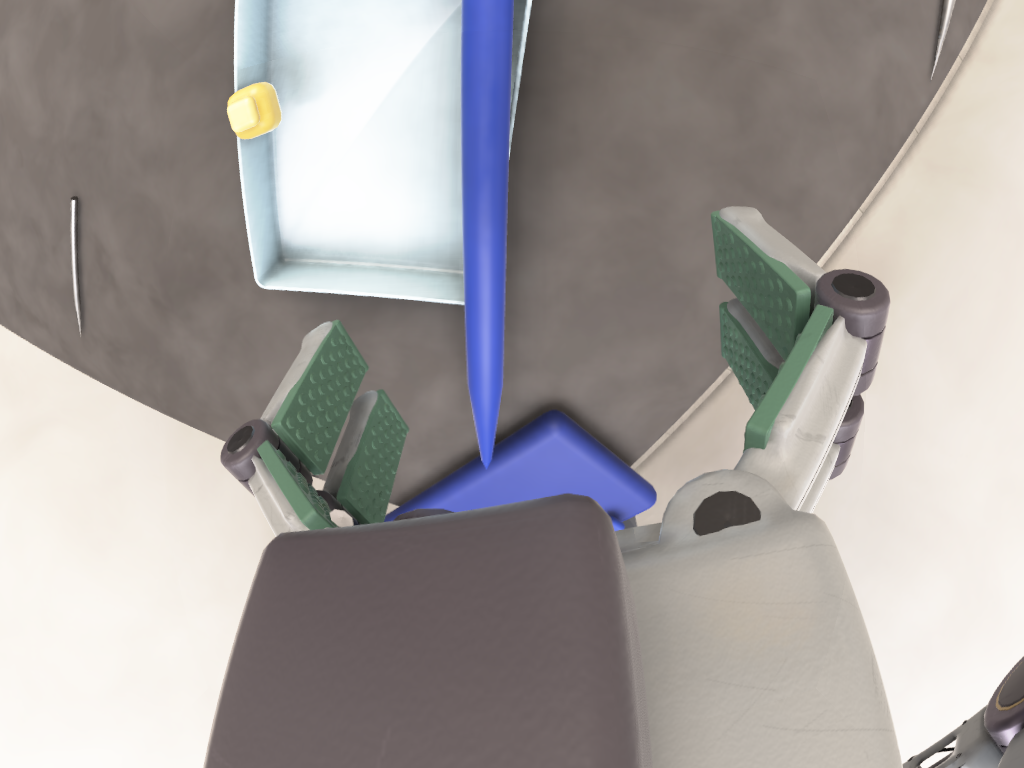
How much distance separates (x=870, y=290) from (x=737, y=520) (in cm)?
5.5

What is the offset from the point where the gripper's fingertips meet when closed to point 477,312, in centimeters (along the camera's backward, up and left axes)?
(-5.4, 1.5, 2.3)

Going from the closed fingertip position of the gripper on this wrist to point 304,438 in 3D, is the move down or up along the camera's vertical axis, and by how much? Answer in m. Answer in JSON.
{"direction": "down", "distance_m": 0.029}

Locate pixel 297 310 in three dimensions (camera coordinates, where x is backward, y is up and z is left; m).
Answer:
(-0.242, 0.043, 0.126)

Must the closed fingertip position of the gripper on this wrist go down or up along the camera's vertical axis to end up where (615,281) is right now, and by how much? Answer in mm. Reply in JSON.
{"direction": "up", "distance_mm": 39}

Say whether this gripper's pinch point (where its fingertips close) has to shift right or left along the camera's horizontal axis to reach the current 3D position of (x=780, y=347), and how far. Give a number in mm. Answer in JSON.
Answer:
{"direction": "right", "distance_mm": 52}

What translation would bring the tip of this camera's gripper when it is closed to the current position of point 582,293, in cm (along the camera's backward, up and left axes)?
(-10.0, 3.3, -3.0)

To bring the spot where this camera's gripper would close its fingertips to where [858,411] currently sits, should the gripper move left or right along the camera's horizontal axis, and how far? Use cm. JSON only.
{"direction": "right", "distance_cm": 7.0}

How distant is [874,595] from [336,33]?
3.375 feet

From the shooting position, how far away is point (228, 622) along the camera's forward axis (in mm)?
697

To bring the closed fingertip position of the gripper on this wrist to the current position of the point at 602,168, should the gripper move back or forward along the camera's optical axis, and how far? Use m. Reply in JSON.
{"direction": "forward", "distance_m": 0.056}

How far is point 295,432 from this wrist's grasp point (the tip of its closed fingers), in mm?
75

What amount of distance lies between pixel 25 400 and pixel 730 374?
1.99 m

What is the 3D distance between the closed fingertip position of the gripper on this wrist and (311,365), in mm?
67

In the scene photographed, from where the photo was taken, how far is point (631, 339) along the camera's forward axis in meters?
0.25

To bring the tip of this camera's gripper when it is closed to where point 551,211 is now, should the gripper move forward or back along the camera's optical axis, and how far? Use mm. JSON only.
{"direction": "forward", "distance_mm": 71}

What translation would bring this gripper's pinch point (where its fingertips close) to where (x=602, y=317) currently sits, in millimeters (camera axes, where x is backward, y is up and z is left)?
(-109, 22, -42)

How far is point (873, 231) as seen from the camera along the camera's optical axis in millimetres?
826

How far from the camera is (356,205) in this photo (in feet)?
0.66

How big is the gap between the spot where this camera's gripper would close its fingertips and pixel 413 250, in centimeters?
11.3
